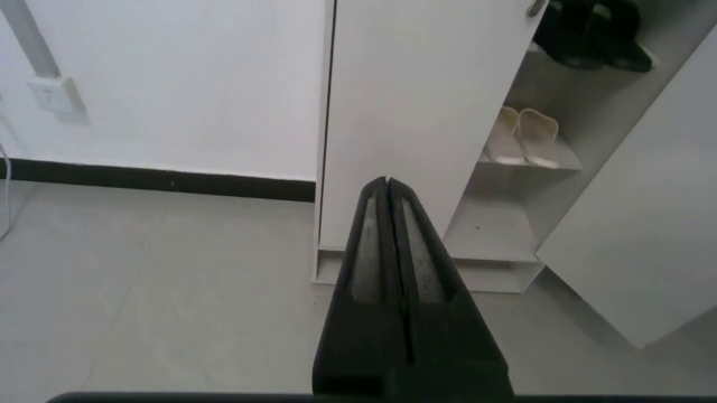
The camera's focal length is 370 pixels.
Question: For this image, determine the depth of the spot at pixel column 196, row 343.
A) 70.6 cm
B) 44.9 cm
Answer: A

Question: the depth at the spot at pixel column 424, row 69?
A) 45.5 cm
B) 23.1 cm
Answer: A

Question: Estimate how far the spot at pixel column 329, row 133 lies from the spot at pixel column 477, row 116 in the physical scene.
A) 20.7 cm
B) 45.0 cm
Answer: A

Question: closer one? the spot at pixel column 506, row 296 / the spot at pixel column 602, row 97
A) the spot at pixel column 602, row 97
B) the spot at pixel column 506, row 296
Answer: A

